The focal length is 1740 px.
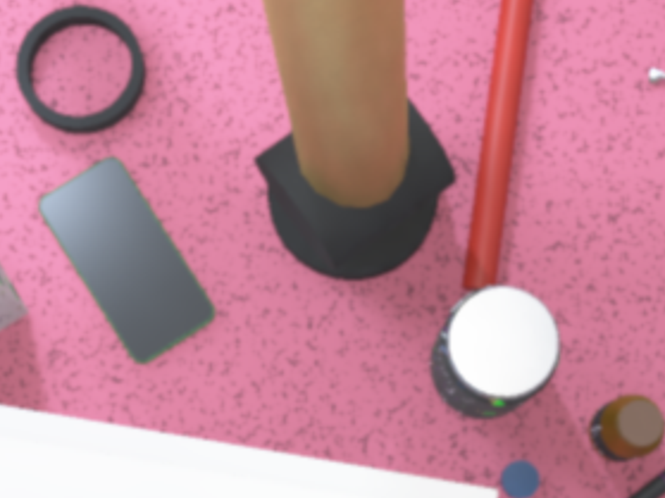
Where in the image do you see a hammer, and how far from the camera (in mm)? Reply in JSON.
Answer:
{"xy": [511, 41], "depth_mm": 1289}

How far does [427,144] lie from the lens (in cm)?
115.8

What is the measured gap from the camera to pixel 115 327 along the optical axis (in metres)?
1.269

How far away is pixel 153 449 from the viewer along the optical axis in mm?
699

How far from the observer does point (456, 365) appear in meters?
1.123

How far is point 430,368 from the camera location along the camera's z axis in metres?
1.263

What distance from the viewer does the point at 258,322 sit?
1.279 meters
